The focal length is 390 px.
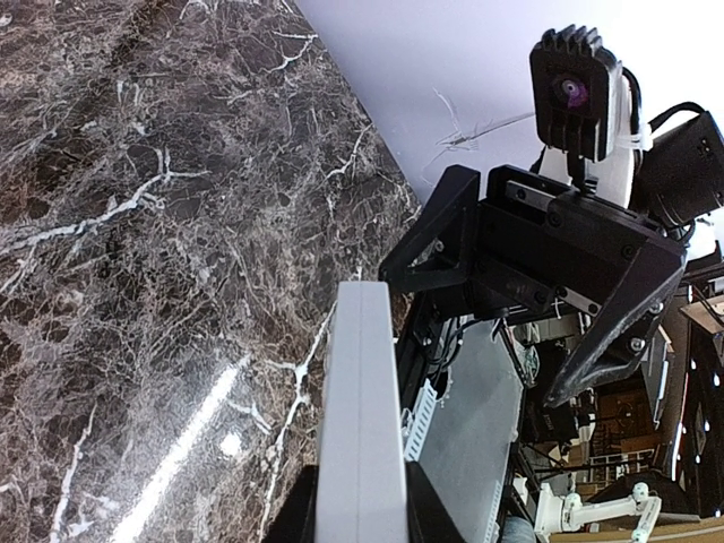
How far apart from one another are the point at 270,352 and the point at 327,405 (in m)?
0.26

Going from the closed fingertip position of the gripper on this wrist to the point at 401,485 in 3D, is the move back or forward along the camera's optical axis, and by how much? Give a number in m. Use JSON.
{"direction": "back", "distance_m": 0.018}

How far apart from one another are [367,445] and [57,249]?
0.801 ft

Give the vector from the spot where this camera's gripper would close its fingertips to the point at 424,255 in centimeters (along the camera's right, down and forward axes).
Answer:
(3.7, -6.4, 11.8)

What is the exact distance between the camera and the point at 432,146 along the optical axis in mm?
673

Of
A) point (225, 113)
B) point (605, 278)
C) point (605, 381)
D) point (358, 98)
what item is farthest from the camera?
point (358, 98)

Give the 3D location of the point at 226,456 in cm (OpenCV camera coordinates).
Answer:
(-10.1, 14.7, 27.7)

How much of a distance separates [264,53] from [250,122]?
0.399 feet

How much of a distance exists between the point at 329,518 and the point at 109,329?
23.1 cm

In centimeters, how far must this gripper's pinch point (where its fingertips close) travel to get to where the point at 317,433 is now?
29.0

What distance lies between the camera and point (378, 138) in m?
0.61

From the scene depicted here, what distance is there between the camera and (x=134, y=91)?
275 millimetres

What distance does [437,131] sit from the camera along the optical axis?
65.2 centimetres

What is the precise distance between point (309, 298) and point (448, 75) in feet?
1.47

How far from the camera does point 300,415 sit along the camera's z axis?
34.9cm

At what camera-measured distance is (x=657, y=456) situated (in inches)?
80.02

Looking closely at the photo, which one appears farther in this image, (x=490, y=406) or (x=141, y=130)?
(x=490, y=406)

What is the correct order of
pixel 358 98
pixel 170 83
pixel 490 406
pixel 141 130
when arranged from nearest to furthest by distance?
pixel 141 130, pixel 170 83, pixel 358 98, pixel 490 406

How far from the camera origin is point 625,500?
2.358 ft

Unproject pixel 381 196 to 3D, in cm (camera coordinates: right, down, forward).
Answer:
(4.3, -11.4, 57.0)

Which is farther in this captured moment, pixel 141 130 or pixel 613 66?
pixel 141 130

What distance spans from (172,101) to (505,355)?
2.795 ft

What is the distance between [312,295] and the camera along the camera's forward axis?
0.40m

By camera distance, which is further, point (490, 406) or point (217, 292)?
point (490, 406)

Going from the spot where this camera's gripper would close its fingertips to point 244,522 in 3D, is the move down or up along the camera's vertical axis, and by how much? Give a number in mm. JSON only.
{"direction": "down", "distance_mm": 153}

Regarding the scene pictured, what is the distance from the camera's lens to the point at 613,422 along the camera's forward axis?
3589mm

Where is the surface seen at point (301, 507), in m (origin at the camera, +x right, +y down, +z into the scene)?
(-0.011, 0.048, 0.070)
